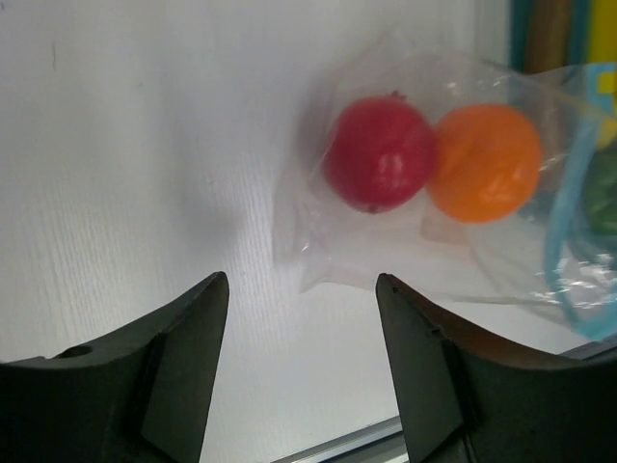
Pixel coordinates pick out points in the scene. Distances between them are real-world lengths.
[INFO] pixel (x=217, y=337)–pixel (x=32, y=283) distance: 18 cm.
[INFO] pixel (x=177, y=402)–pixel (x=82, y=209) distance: 19 cm.
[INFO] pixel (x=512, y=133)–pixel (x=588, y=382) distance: 24 cm.
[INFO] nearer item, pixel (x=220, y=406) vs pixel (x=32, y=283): Pixel (x=32, y=283).
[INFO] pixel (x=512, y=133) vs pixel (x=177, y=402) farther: Pixel (x=512, y=133).
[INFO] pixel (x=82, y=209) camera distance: 24 cm.
